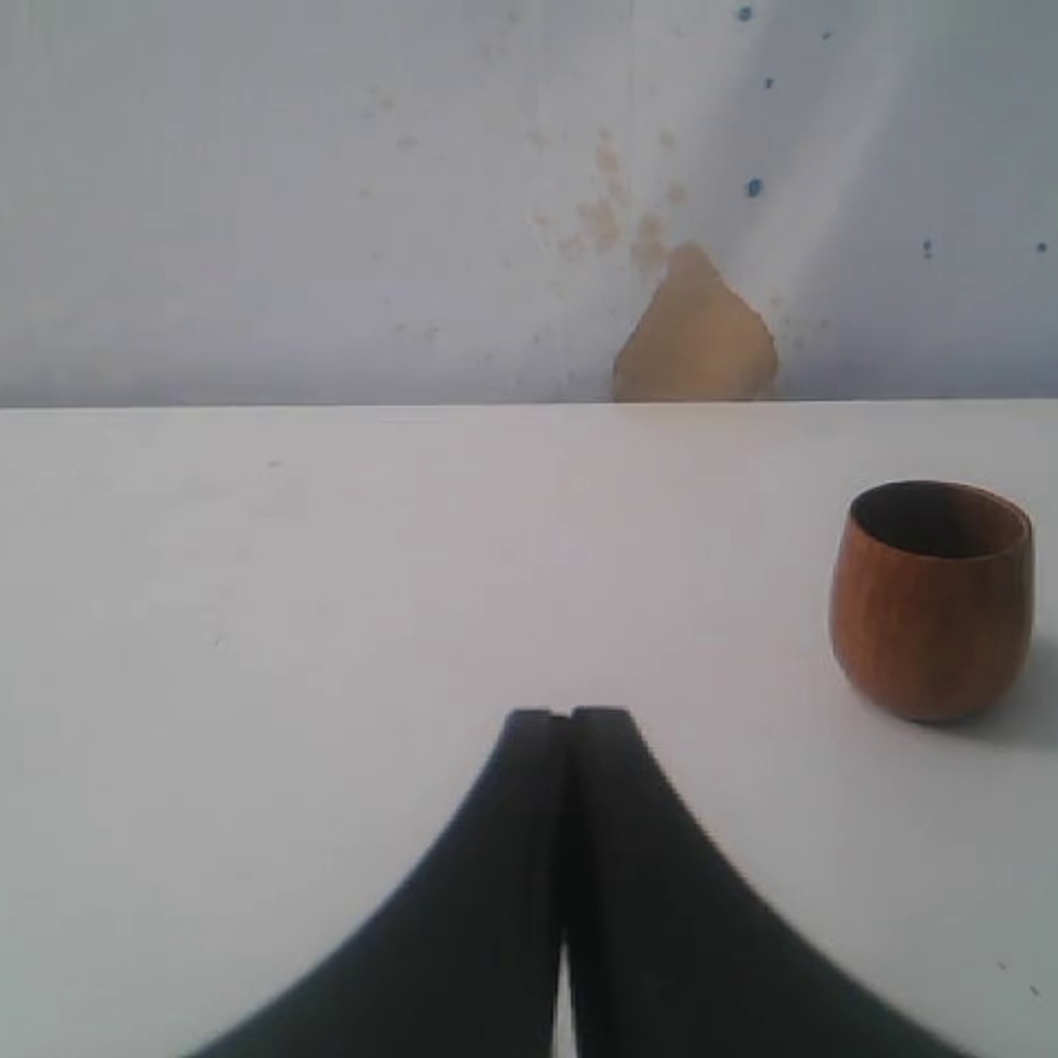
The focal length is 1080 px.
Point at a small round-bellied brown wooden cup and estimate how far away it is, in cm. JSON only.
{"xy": [933, 583], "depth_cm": 37.6}
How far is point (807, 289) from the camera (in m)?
0.669
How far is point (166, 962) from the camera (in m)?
0.345
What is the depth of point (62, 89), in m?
0.640
